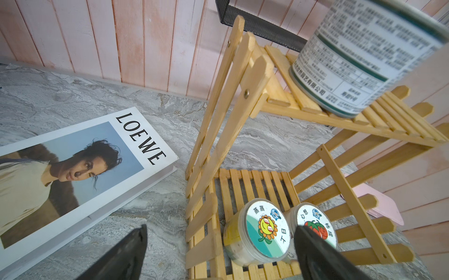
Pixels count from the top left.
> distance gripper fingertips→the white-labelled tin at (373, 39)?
14.2 cm.
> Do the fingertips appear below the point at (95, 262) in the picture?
No.
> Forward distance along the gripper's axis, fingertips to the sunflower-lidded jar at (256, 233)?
8.1 cm.
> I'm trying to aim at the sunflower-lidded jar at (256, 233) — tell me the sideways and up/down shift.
5.0 cm to the right, 12.0 cm down.
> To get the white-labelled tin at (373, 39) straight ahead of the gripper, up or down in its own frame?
Up.
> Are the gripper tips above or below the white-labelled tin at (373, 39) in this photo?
Below.
